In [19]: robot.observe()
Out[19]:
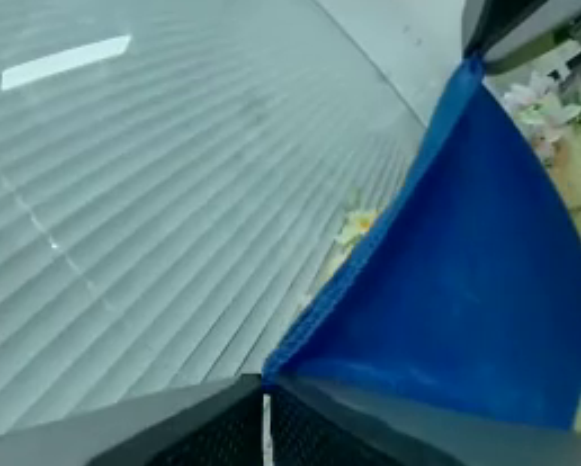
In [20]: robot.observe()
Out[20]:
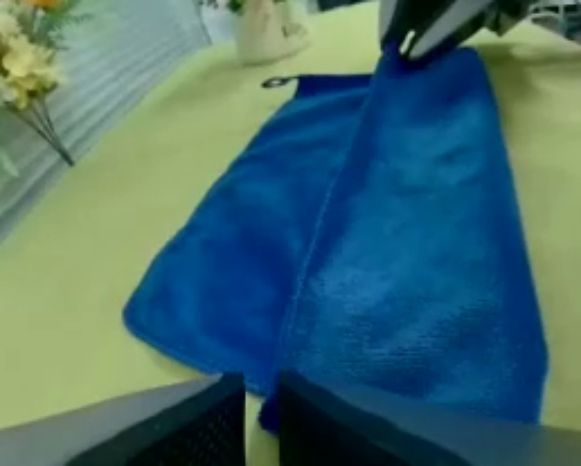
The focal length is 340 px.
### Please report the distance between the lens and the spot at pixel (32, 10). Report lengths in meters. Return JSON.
{"result_m": 0.256}

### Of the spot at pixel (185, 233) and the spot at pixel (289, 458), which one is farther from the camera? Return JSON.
{"result": "spot at pixel (185, 233)"}

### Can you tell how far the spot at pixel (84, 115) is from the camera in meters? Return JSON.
{"result_m": 0.437}

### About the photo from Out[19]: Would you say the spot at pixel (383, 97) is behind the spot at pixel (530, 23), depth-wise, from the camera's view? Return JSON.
{"result": true}

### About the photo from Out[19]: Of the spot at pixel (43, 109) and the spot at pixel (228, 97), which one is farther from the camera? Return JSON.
{"result": "spot at pixel (228, 97)"}

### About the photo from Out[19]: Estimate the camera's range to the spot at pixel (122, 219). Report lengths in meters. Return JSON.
{"result_m": 0.262}

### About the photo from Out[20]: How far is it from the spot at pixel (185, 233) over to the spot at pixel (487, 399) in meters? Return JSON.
{"result_m": 0.170}

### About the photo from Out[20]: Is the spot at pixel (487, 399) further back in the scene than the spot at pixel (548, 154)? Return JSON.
{"result": false}

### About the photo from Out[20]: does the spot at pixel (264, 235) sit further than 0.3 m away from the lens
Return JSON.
{"result": false}

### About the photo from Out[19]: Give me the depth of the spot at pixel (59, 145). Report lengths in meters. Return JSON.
{"result_m": 0.243}

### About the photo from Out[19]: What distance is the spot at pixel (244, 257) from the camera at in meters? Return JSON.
{"result_m": 0.336}

